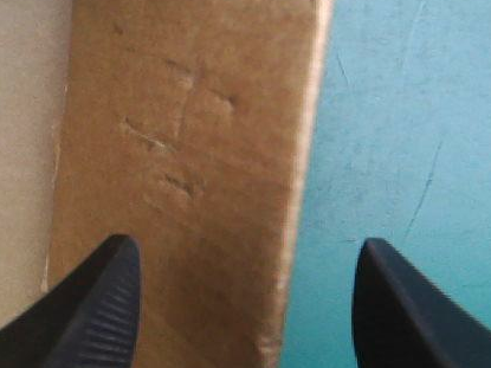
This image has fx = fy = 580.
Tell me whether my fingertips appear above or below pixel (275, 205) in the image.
Below.
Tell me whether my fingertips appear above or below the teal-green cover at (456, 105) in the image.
Below.
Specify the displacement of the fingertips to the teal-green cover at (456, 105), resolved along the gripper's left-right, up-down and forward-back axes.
3.0 inches right, 0.1 inches up, 4.0 inches forward.
